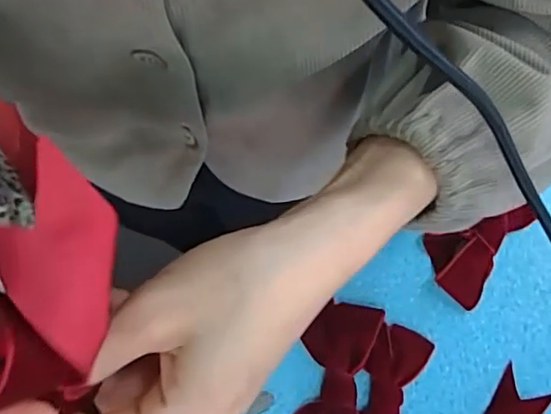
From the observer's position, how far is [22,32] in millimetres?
246

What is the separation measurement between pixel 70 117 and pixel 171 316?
16.8cm

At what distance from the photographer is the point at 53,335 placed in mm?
177

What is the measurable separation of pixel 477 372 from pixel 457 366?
16 millimetres

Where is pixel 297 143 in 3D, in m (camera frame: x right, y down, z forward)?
(0.015, -0.039, 0.347)

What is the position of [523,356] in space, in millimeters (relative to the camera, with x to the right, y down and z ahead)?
(204, 122, 441)

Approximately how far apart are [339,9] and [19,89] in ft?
0.548

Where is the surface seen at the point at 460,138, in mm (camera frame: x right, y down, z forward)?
(77, -29, 223)

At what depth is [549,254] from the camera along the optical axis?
45.1 cm

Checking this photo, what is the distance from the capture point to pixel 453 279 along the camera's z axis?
449mm

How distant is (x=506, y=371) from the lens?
0.440 meters

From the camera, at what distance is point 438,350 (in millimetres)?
453

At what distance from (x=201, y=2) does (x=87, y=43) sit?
0.195ft

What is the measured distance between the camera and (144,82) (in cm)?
27.5

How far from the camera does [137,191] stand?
411 millimetres

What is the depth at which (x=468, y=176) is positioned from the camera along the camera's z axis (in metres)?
0.223
